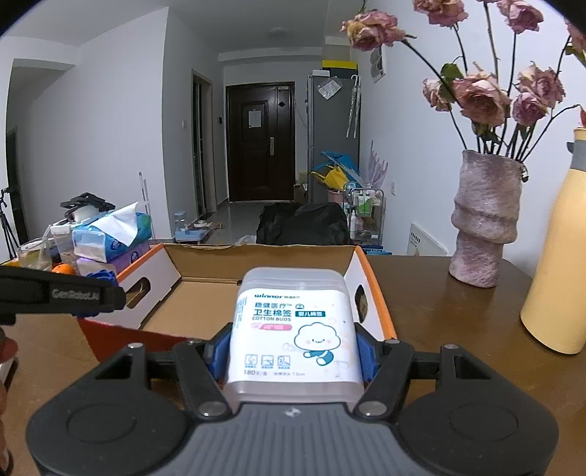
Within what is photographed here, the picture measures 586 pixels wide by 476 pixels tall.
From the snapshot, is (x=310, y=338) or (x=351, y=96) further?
(x=351, y=96)

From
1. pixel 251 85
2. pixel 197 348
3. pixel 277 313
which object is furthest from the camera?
pixel 251 85

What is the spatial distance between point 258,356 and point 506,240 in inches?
18.47

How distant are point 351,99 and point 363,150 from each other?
2.039 feet

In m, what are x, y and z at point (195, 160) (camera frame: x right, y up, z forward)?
(-1.337, 1.390, 3.322)

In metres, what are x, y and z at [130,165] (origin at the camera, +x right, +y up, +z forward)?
(-1.699, 1.028, 2.335)

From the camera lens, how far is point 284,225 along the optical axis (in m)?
1.51

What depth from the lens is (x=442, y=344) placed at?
30.0 cm

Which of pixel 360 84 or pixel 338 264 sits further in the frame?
pixel 360 84

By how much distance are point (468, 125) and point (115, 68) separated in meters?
3.22

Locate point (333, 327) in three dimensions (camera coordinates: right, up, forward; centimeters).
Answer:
(1.7, -2.8, 11.6)

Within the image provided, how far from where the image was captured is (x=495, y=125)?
9.13 inches

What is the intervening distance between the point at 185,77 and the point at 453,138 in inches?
120.30

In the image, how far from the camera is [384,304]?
262 millimetres

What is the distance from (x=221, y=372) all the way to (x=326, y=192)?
289.2 cm

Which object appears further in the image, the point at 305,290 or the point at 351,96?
the point at 351,96

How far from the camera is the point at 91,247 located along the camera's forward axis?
373 millimetres

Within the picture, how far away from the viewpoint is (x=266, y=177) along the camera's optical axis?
4547mm

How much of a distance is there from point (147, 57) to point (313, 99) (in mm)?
1859

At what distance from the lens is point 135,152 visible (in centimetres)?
228.8

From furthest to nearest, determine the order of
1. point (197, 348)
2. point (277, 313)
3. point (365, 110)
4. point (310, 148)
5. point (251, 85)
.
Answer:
point (251, 85) > point (310, 148) > point (365, 110) > point (277, 313) > point (197, 348)

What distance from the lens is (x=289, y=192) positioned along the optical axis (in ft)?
15.25

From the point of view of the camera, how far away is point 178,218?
8.980 feet
